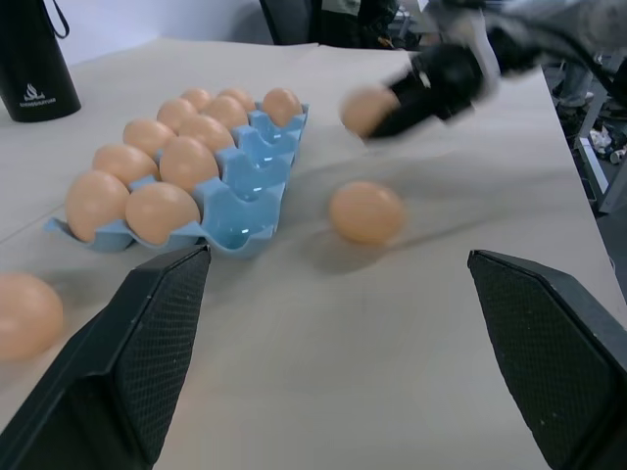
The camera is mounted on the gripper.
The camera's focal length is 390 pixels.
Could you estimate how far the spot at pixel x=319, y=192 is from the camera (mm)? Roughly is fine. Number only.
Answer:
305
Give me the depth of the spot at pixel x=246, y=253. Report lengths in mm. Roughly is fine. Number only.
Answer:
227
What is the true 3D distance from the spot at pixel x=215, y=148 to the spot at pixel x=266, y=164 (mm)? Roughly is fine. Number only.
Answer:
43
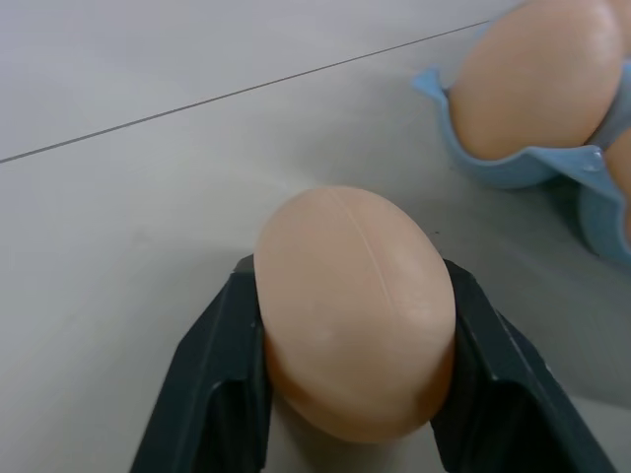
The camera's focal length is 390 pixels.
Could you estimate how far the spot at pixel x=182, y=102 is from the camera (mm)? Roughly is fine. Number only.
Answer:
146
Give me the depth of the spot at pixel x=348, y=211. Report lengths in mm. Roughly is fine. Number only.
Answer:
73
What is the true 3D distance from the spot at pixel x=310, y=143 to the spot at pixel x=397, y=131 (mm)? Roughly is fine. Number only.
Answer:
32
